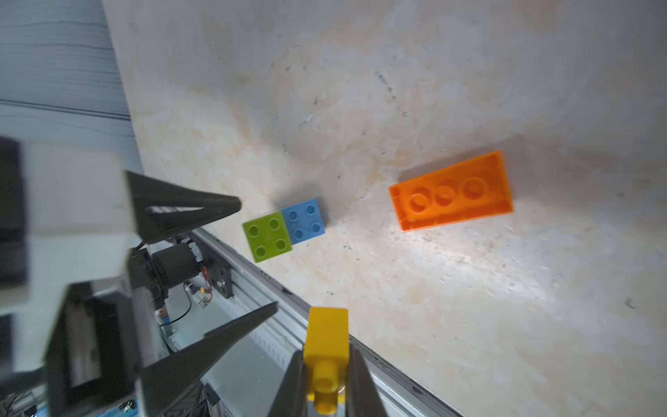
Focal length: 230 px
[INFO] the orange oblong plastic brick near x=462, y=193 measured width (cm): 3.1
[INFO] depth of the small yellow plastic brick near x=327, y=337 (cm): 8.2
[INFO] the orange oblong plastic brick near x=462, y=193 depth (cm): 13.7
